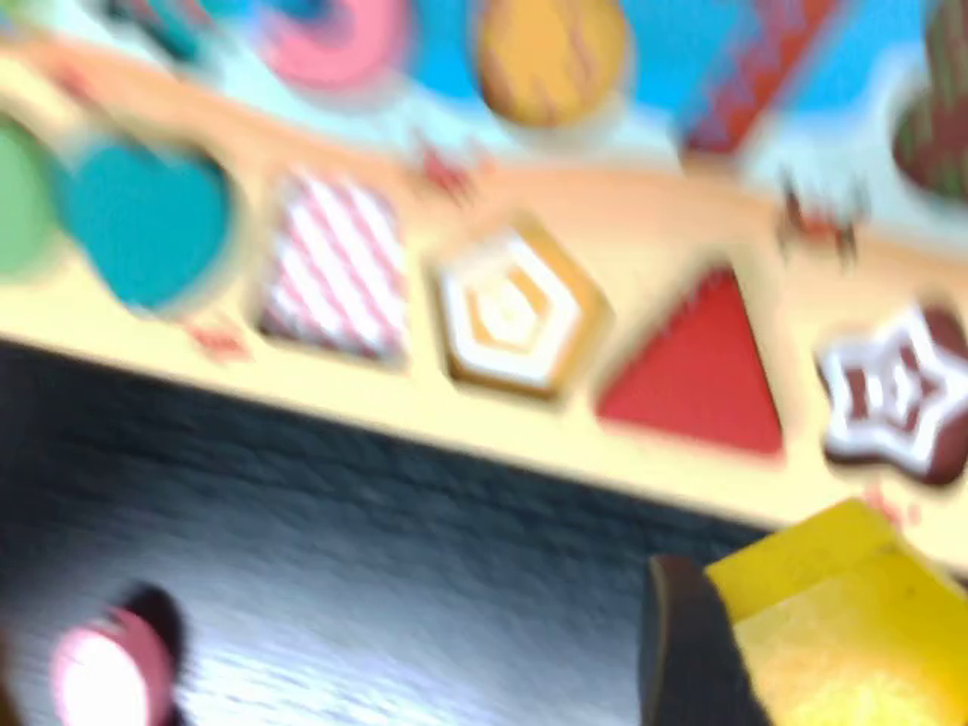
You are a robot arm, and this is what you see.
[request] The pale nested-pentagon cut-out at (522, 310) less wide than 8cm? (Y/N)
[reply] Y.
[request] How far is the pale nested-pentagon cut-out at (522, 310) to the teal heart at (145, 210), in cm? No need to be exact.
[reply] Roughly 9cm.
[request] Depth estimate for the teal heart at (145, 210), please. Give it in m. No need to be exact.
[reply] Roughly 0.20m.
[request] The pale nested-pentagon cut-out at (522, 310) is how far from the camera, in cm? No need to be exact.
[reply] Roughly 19cm.
